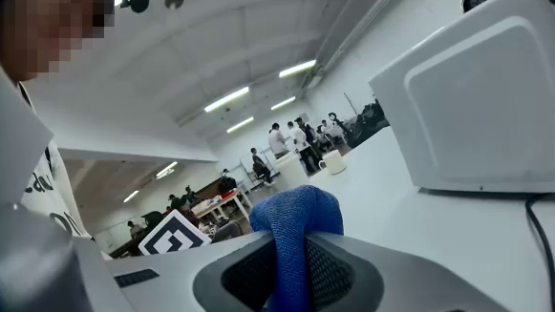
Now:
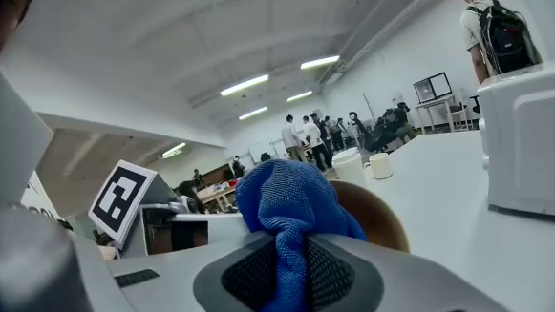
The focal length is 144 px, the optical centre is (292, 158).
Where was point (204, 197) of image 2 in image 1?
[199, 211]
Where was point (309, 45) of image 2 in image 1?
[286, 53]
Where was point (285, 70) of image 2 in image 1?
[265, 79]
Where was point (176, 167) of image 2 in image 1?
[169, 186]
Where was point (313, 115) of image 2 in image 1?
[298, 120]
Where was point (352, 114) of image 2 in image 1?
[331, 115]
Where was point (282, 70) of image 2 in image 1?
[262, 80]
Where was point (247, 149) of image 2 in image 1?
[239, 160]
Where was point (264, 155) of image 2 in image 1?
[255, 164]
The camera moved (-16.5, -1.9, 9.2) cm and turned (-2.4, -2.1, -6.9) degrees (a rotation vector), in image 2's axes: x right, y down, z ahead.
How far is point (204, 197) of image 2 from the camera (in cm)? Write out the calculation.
In image 1: (199, 211)
Lens distortion: too large to triangulate
Depth by eye ≈ 242.8 cm
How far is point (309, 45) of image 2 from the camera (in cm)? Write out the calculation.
In image 1: (286, 53)
Lens distortion: too large to triangulate
Depth by eye ≈ 356.0 cm
